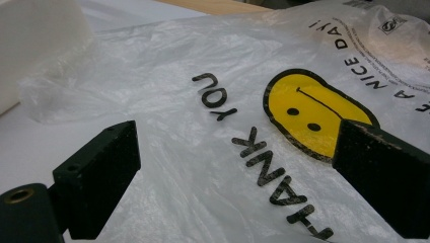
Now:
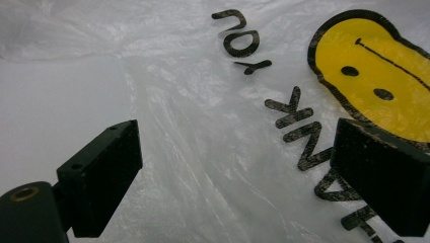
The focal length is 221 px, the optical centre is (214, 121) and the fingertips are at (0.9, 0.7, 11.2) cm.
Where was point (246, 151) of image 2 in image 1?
[219, 175]
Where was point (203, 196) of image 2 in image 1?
[191, 209]
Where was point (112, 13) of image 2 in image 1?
[119, 83]
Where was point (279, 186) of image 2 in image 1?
[244, 198]
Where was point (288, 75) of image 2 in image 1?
[249, 118]
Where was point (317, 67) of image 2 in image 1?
[270, 110]
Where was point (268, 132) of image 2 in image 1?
[235, 161]
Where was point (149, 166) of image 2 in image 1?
[152, 192]
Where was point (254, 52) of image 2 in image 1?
[223, 103]
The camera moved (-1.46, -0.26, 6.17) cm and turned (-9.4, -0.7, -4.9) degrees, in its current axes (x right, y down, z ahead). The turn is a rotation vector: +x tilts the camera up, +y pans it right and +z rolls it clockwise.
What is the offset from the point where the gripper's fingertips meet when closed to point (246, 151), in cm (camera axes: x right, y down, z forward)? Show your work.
Same point in image 1: (219, 175)
Lens distortion: small
Corrected for the turn = (219, 175) rotated by (9.4, 0.7, 4.9) degrees = (219, 138)
Shift in x = 219 − 246 = -27 px
Pixels from centre = 219 − 214 = 5 px
Depth = (focal length × move right − pixels from centre × move ahead) / shift = (221 × (-1.46) − 5 × 6.17) / (-27) = (-322.66 − 30.85) / (-27) = -353.51 / (-27) = 13.1 cm
Right of the camera = (x − centre x) × depth / focal length = (246 − 214) × 13.1 / 221 = 1.9 cm
Down from the camera = (y − centre y) × depth / focal length = (151 − 121) × 13.1 / 221 = 1.8 cm
From the fingertips = (right, down, depth) − fingertips = (1.9, 1.8, 13.1) − (0.9, 0.7, 11.2) = (1.0, 1.1, 1.9) cm
Would the fingertips close on that exact spot? maybe
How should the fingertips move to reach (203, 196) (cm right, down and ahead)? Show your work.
Same point in image 1: (191, 209)
Lens distortion: small
Corrected for the turn = (191, 209) rotated by (9.4, 0.7, 4.9) degrees = (189, 167)
Shift in y = 167 − 196 = -29 px
Pixels from centre = 167 − 121 = 46 px
Depth = (focal length × move down − pixels from centre × move ahead) / shift = (221 × (-0.26) − 46 × 6.17) / (-29) = (-57.46 − 283.82) / (-29) = -341.28 / (-29) = 11.8 cm
Right of the camera = (x − centre x) × depth / focal length = (203 − 214) × 11.8 / 221 = -0.6 cm
Down from the camera = (y − centre y) × depth / focal length = (196 − 121) × 11.8 / 221 = 4.0 cm
From the fingertips = (right, down, depth) − fingertips = (-0.6, 4.0, 11.8) − (0.9, 0.7, 11.2) = (-1.5, 3.3, 0.6) cm
Would the fingertips close on that exact spot? no
